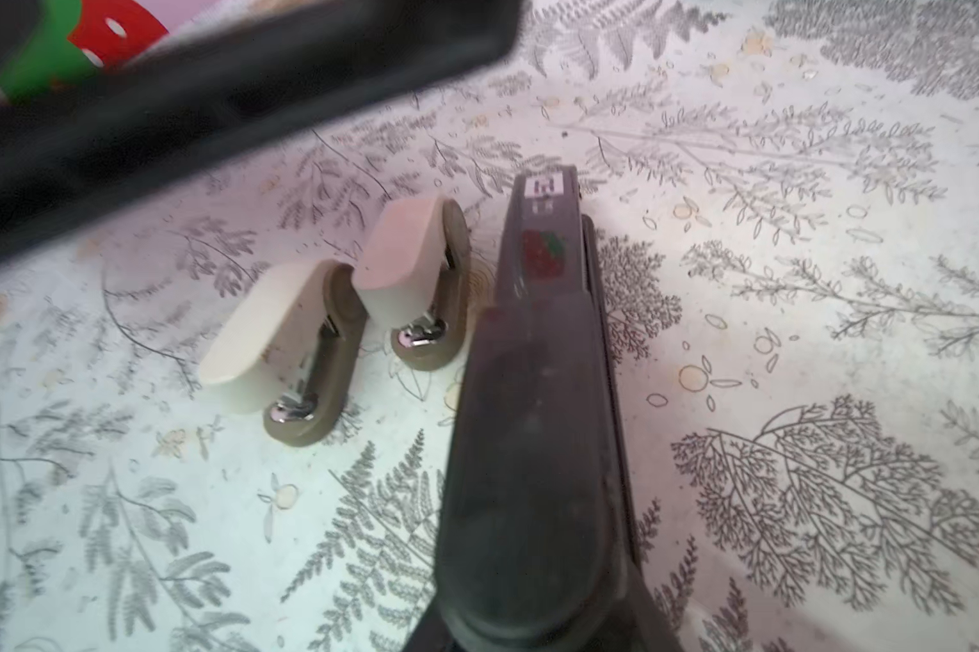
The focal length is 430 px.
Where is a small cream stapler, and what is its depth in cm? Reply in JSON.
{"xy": [276, 366], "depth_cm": 13.7}
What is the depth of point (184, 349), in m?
0.20
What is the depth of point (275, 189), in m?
0.25
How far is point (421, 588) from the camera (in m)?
0.12
